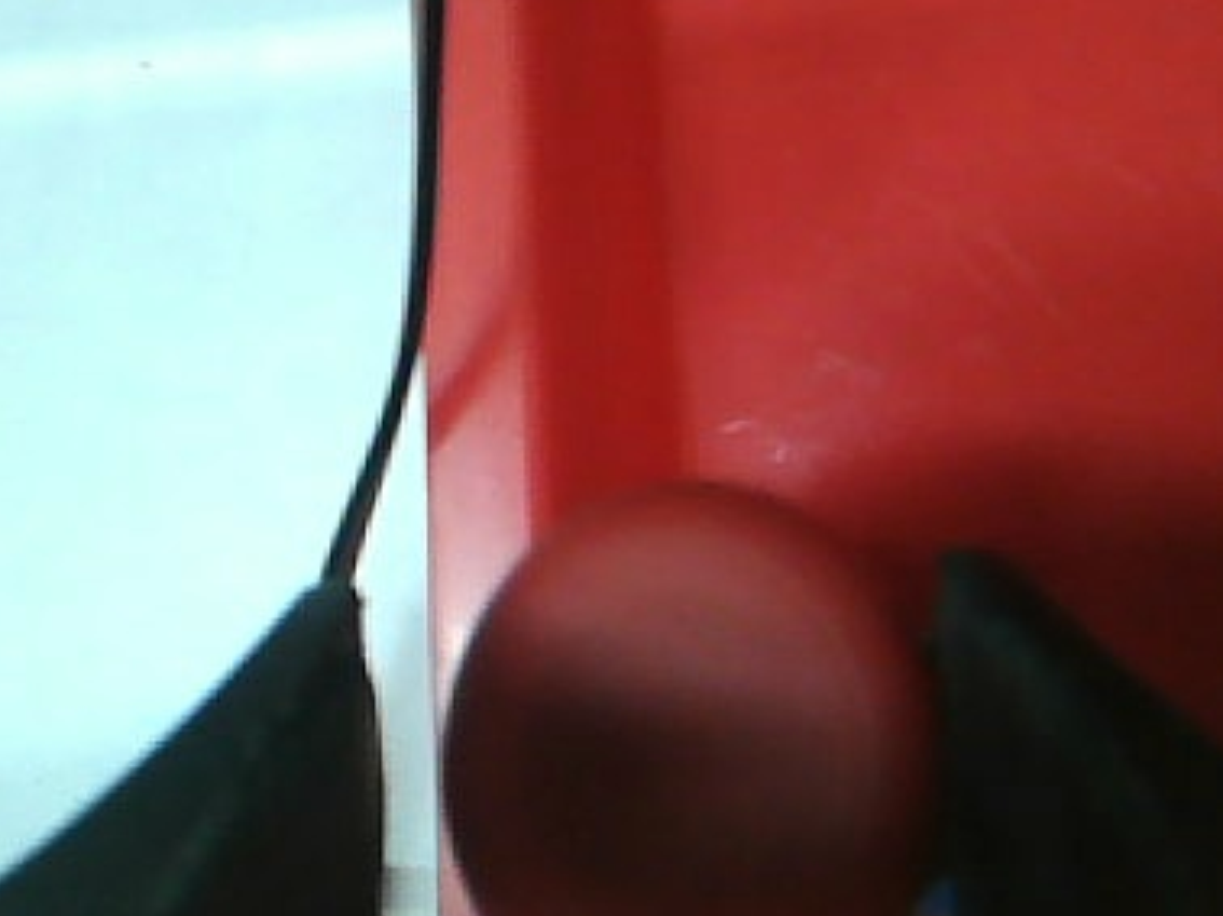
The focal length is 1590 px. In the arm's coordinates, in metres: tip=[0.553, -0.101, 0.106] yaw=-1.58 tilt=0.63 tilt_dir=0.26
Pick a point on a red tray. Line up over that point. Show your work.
Red tray: at (1069, 98)
Where the gripper would land: (677, 694)
Offset right in the picture ≈ 0.036 m
Offset up in the picture ≈ 0.068 m
Picture right, in the arm's axes = (cos(yaw), sin(yaw)) = (cos(-1.58), sin(-1.58)) = (-0.009, -1.000)
Picture up, in the arm's axes = (-sin(yaw), cos(yaw)) = (1.000, -0.009)
Move = offset right × picture right + offset up × picture up = 0.036 × (-0.009, -1.000) + 0.068 × (1.000, -0.009) = (0.068, -0.037) m
Goal = tip + move = (0.553, -0.101) + (0.068, -0.037) = (0.621, -0.138) m
Length of the move = √(0.068² + (-0.037)²) = 0.077 m
Lined up before moving (within 0.02 m)? 0.077 ≥ 0.02, so no
